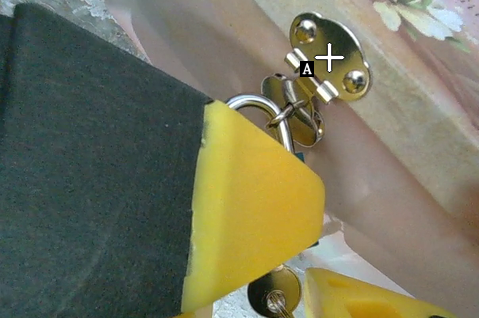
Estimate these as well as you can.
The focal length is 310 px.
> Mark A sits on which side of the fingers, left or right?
right
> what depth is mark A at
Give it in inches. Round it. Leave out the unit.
3
